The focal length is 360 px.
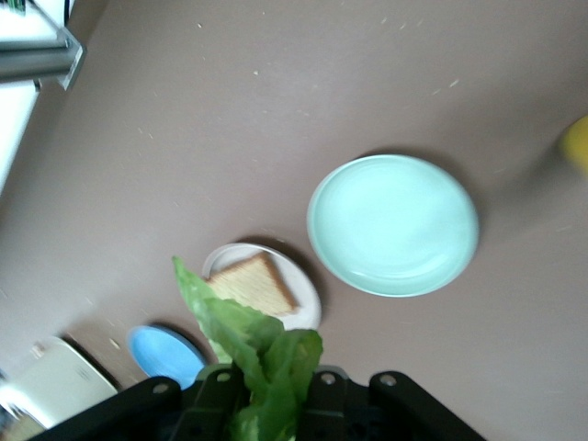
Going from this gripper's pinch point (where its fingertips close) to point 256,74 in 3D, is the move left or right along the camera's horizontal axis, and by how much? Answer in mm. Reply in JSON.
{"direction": "left", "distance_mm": 37}

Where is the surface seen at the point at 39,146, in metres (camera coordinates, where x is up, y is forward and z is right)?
(0.134, 0.626, -0.456)

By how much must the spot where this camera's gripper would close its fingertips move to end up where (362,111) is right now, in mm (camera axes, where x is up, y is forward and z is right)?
(186, 241, 86)

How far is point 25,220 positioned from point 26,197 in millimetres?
67

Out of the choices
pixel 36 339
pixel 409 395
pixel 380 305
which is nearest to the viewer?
pixel 409 395

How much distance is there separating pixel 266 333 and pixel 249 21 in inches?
15.00

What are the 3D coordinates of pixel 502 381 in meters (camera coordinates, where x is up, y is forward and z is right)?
(-0.234, 0.515, 0.301)

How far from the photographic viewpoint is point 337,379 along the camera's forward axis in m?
0.113

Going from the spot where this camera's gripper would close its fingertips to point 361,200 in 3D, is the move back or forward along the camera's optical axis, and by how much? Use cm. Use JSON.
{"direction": "forward", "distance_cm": 28.8}

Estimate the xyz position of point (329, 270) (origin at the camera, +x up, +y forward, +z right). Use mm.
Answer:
(-72, 529, 49)

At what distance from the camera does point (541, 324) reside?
45.1 cm

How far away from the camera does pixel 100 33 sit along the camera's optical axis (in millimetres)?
477

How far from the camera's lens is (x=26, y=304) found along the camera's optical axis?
936 millimetres

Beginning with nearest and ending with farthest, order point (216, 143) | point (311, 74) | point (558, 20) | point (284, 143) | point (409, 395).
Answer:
1. point (409, 395)
2. point (558, 20)
3. point (311, 74)
4. point (284, 143)
5. point (216, 143)

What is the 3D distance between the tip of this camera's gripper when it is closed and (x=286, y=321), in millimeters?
446

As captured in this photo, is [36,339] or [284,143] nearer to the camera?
[284,143]

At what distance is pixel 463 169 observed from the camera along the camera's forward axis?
396 millimetres

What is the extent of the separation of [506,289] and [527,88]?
0.244m

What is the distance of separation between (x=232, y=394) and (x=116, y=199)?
59.9 cm

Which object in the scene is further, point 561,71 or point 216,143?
point 216,143

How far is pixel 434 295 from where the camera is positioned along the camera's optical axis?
487 millimetres

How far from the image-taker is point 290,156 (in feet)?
1.519

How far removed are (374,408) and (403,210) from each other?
36.2cm

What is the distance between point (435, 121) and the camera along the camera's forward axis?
15.06 inches

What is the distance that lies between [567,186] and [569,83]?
10.4 centimetres

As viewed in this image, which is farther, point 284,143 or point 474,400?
point 474,400

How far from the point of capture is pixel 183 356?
75.5cm
